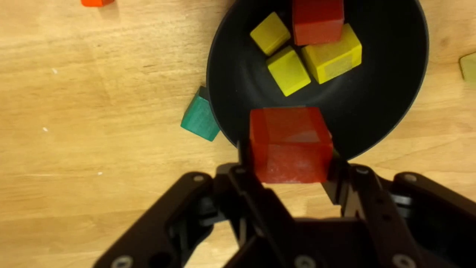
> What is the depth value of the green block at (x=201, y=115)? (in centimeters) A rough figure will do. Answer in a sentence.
The green block at (x=201, y=115) is at a depth of 27 centimeters.
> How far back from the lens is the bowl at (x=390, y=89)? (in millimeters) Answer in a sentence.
Along the camera's viewing axis, the bowl at (x=390, y=89) is 240 millimeters out.
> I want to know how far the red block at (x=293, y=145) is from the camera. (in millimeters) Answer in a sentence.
In this image, the depth of the red block at (x=293, y=145) is roughly 140 millimeters.
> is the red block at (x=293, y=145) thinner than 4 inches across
yes
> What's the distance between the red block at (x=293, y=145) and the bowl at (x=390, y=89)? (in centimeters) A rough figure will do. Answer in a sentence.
The vector from the red block at (x=293, y=145) to the bowl at (x=390, y=89) has a length of 15 centimeters.
